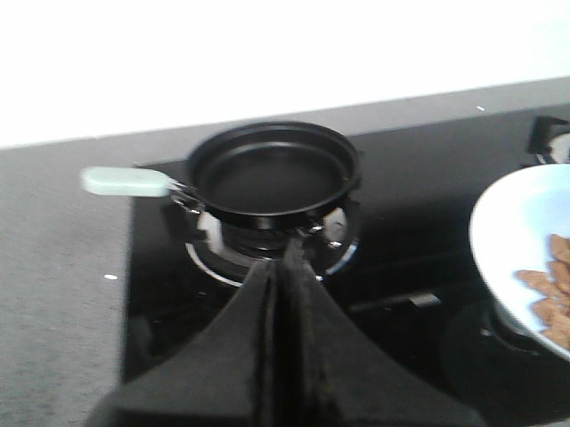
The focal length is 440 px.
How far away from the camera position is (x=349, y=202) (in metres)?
0.474

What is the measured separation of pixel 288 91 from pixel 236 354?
62.9 centimetres

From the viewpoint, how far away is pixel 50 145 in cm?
63.0

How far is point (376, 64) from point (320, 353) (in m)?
0.663

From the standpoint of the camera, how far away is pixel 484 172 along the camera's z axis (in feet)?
1.749

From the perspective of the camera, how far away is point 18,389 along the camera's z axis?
0.329 m

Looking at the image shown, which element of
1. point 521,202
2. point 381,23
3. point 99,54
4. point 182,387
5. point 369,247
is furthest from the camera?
point 381,23

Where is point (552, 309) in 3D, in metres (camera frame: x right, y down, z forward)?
(0.182, 0.079, 0.300)

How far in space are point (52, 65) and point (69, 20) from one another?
0.066 metres

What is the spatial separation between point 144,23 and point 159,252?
315mm

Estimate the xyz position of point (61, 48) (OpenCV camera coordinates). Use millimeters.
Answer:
(-289, -187, 567)

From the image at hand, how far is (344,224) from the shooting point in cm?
45.0

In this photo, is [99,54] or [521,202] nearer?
[521,202]

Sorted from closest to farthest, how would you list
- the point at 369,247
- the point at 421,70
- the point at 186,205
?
the point at 186,205 → the point at 369,247 → the point at 421,70

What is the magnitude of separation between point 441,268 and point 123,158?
42.6 cm

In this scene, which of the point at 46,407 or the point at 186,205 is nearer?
the point at 46,407

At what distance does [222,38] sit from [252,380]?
0.599 meters

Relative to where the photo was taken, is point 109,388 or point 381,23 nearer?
point 109,388

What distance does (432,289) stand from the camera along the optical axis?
38.9cm

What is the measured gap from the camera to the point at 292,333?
0.092 m

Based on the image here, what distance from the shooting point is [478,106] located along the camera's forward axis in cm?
69.4

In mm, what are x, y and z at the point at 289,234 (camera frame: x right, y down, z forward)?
(4, 37, 399)

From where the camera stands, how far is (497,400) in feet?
1.005
